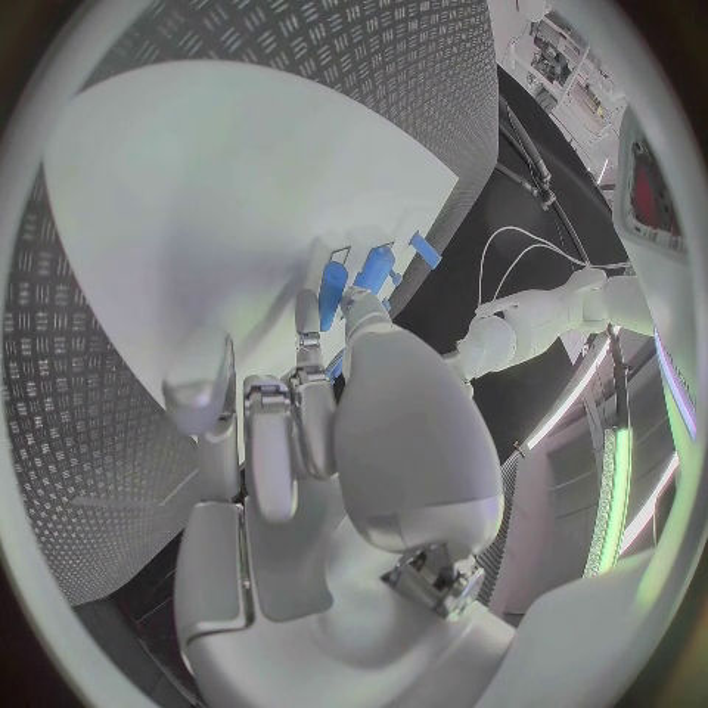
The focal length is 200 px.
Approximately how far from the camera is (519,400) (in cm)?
83.1

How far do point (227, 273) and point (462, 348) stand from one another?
0.379m

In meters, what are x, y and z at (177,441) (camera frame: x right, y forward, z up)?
(-0.143, 0.126, -0.060)

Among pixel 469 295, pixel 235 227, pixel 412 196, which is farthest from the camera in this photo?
pixel 469 295

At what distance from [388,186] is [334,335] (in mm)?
166

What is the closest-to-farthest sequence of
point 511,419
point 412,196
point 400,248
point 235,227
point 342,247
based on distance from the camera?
point 235,227, point 342,247, point 412,196, point 400,248, point 511,419

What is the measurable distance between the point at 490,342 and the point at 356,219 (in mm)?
313

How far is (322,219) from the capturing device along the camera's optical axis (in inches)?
4.19

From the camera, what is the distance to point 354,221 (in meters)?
0.131

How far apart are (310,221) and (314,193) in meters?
0.014

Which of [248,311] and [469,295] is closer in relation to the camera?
[248,311]

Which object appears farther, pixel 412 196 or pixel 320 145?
pixel 412 196

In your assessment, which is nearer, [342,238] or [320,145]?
[320,145]

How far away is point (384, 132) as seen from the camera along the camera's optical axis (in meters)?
0.090

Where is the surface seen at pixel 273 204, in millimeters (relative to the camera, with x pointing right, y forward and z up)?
(-33, 77, 54)

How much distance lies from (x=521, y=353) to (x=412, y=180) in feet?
1.092

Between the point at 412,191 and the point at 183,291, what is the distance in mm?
194

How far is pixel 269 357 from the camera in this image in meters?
0.164

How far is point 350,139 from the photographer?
80 mm

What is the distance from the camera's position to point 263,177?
6.5 cm

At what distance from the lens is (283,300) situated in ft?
0.425

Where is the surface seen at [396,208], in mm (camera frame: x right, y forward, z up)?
(46, 163, 109)

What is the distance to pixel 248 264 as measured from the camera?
0.088 meters
